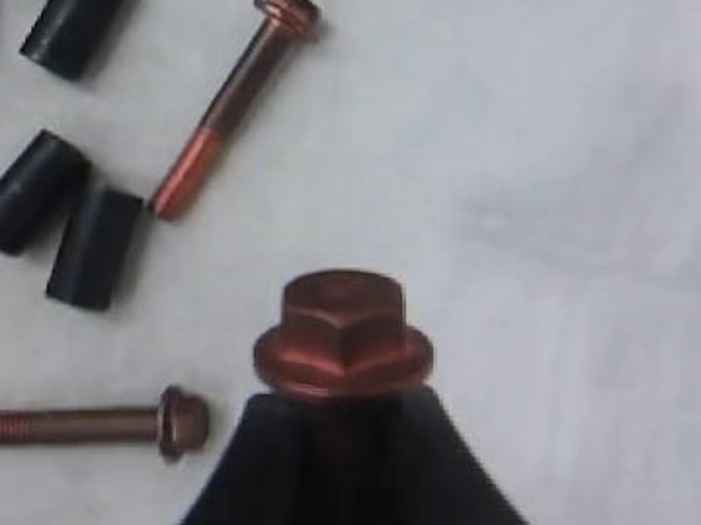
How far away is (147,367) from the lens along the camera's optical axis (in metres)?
0.257

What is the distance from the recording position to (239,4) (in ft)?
0.827

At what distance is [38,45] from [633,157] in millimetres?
156

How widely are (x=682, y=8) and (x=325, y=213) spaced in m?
0.107

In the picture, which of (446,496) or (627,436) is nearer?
(446,496)

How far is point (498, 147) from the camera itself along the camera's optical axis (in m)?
0.249

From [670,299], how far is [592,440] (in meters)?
0.041

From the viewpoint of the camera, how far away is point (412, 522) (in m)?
0.089

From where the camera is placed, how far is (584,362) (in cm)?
24.9

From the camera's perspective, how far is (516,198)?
249 mm

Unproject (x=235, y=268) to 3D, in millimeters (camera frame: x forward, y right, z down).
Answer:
(254, -31, 1)

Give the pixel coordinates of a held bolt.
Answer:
[342, 334]

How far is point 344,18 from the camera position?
250 millimetres

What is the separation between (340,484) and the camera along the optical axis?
102 millimetres

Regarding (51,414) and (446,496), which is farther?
(51,414)

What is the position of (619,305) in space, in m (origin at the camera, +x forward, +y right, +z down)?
(0.248, 0.069, 0.011)

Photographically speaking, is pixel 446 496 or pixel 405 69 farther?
pixel 405 69

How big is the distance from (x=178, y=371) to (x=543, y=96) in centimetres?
12.0
